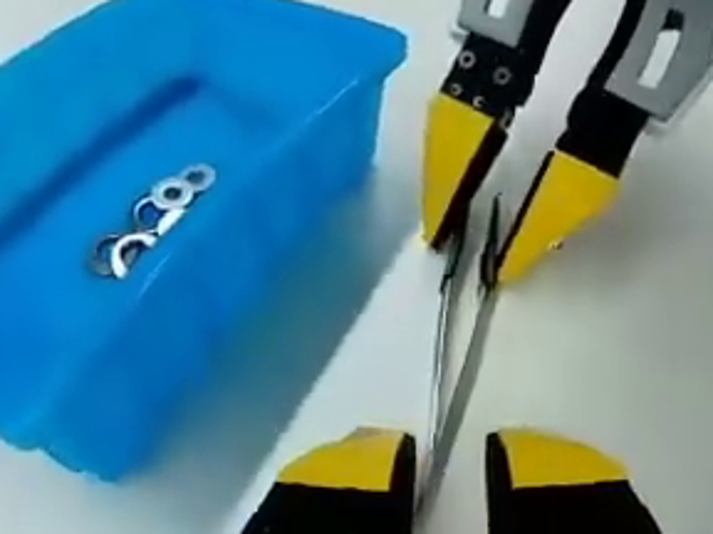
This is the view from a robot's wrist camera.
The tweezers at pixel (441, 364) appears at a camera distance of 0.148 metres.
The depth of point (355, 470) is 0.093 metres.
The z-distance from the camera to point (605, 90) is 0.131 metres.
